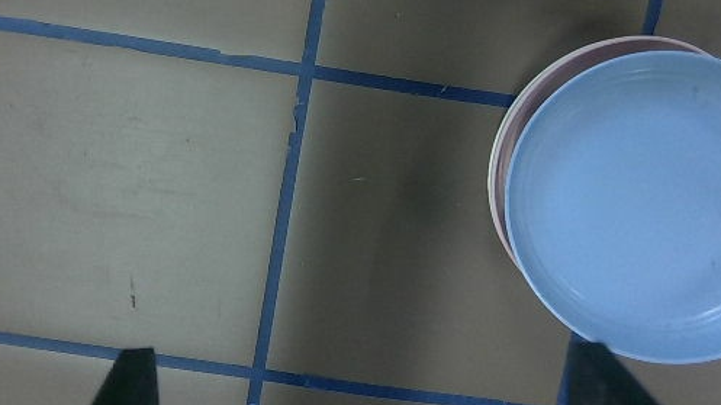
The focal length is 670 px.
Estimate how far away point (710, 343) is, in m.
0.475
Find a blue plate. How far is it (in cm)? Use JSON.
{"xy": [636, 199], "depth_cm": 49.9}
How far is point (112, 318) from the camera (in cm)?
51.7
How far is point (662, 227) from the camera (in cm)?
50.4
